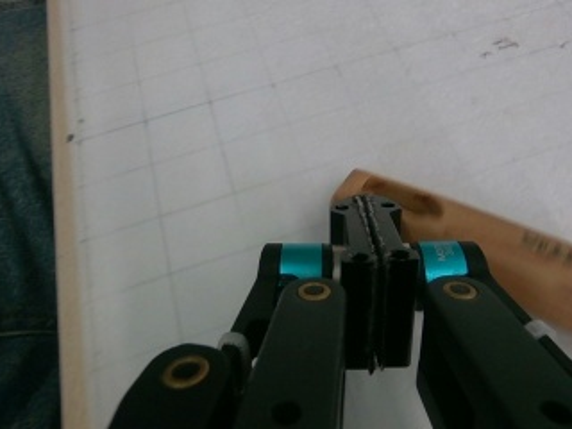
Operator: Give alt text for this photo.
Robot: A closed black gripper with teal bands over a white surface with faint grid lines, beside a flat brown piece.
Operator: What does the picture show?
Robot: It shows a gripper's closed black jaws near a brown object on a pale, line-marked surface.
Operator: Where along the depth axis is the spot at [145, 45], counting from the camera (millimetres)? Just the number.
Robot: 159
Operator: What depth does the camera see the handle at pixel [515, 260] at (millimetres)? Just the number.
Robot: 88
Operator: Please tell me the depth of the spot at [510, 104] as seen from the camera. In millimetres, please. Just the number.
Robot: 127
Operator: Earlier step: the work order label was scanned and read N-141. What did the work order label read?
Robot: N-141
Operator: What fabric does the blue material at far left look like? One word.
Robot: Denim
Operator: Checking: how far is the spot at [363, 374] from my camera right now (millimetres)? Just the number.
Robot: 93
